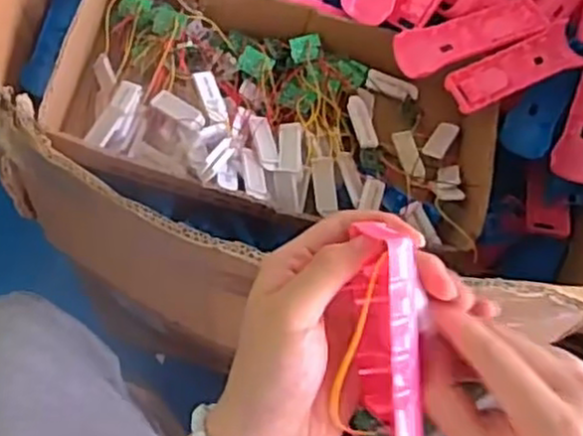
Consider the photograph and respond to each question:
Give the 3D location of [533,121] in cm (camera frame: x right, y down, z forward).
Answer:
(24.8, -10.3, 77.5)

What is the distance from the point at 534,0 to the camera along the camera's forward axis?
2.506ft

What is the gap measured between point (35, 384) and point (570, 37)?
65.5 centimetres

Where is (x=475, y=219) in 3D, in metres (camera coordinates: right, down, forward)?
(0.164, -0.001, 0.686)

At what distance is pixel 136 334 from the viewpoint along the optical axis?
1.011 metres

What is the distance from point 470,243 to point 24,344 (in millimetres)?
432

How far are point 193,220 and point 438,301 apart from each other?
403 mm

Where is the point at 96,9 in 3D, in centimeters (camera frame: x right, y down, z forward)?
(-20.4, -21.7, 71.6)

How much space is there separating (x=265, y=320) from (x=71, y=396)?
15.89 inches

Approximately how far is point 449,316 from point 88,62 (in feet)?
1.692

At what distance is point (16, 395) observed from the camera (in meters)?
0.658

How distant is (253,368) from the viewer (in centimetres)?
35.3

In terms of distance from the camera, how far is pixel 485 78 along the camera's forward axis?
2.372 feet

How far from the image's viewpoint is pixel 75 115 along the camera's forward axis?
2.356 feet

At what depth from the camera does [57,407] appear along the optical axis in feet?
2.189

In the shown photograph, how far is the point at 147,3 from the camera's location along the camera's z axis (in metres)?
0.743

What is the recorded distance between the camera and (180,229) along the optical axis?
0.484 meters
